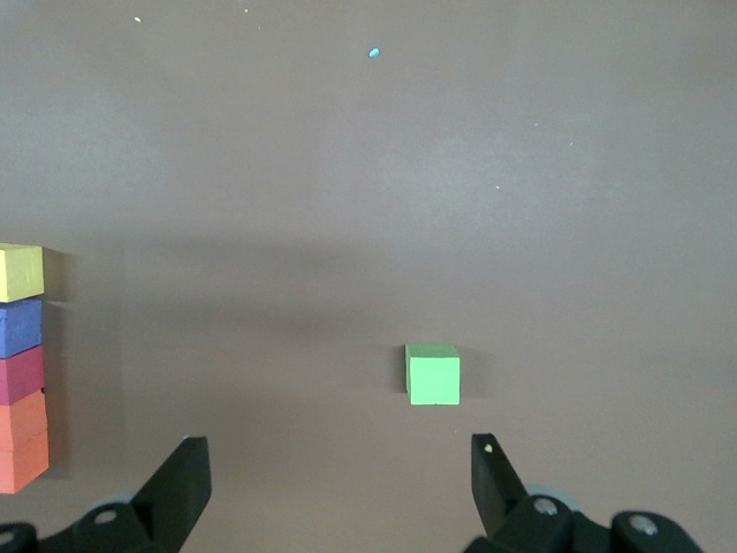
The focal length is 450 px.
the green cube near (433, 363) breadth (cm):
6.3
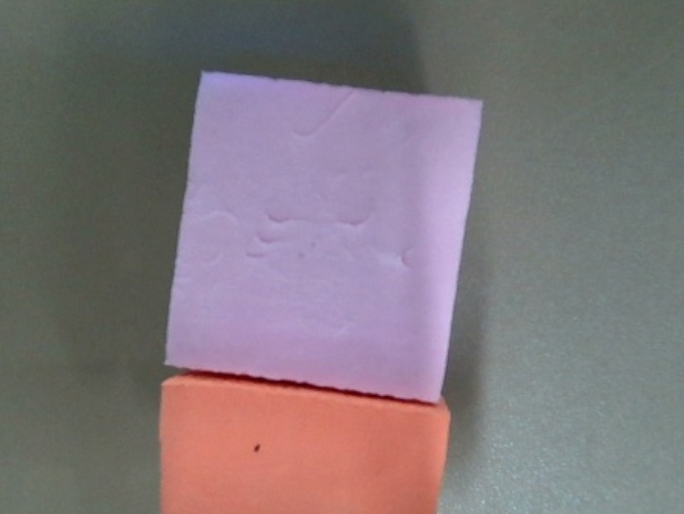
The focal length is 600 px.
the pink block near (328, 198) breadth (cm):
5.9
